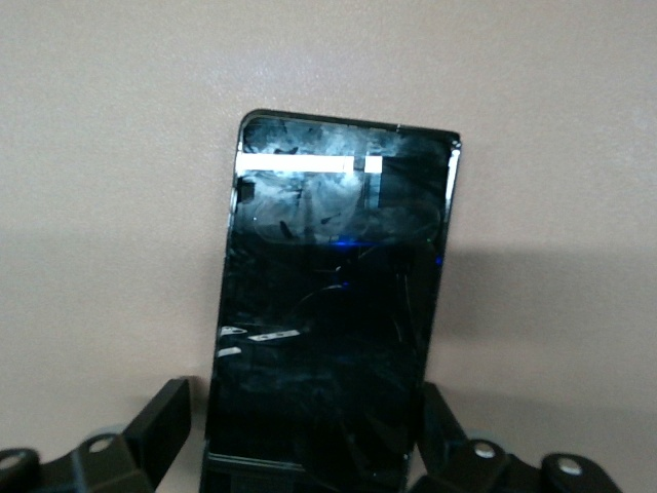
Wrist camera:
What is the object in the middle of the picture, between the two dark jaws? A black smartphone
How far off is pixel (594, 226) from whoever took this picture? 13.4 cm.
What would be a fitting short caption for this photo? Glossy black phone between gripper jaws
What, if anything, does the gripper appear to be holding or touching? The gripper's jaws appear to be holding a glossy black phone by its sides.
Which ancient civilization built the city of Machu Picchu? The Inca built Machu Picchu.
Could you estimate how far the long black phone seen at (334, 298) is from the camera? 13.0 cm.
